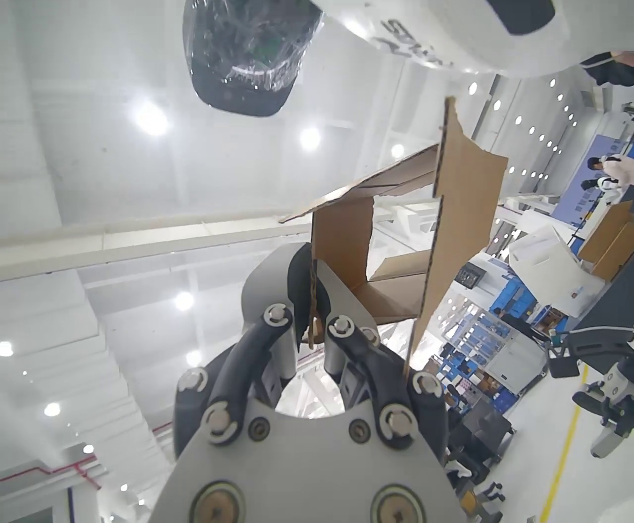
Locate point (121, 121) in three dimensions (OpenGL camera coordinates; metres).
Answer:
(-3.592, 2.737, -4.268)

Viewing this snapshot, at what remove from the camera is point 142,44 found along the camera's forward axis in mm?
3624

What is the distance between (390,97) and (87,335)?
31.773 ft

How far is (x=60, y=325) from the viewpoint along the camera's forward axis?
4.79 meters

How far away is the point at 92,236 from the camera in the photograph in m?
4.24

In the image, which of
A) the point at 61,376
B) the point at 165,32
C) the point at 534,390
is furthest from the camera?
the point at 61,376

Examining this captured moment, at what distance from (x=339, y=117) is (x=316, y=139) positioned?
82.1 cm

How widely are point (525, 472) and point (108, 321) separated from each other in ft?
27.07

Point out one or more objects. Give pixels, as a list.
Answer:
- carton (445, 223)

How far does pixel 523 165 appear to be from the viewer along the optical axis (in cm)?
797.8

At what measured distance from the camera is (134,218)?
529.1 centimetres

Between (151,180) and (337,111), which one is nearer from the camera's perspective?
(151,180)

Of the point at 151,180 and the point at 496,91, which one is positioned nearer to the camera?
the point at 151,180

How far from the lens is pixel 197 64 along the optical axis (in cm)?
28.5

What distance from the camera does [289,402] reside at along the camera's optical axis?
26.220 ft

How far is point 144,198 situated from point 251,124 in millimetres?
2954

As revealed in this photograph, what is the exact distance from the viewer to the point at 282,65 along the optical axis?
0.971ft

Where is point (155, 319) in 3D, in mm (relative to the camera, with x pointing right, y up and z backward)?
(-4195, -1498, -6327)
